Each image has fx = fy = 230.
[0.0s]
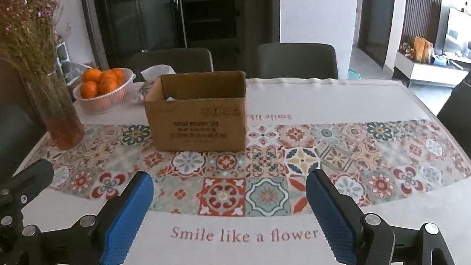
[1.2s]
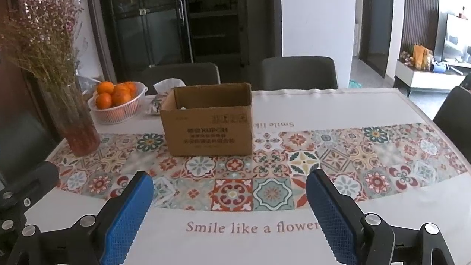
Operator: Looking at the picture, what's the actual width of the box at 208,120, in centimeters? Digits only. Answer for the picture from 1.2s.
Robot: 23
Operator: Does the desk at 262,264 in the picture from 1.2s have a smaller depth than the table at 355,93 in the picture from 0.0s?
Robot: Yes.
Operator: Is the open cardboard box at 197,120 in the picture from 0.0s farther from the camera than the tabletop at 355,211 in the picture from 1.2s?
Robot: Yes.
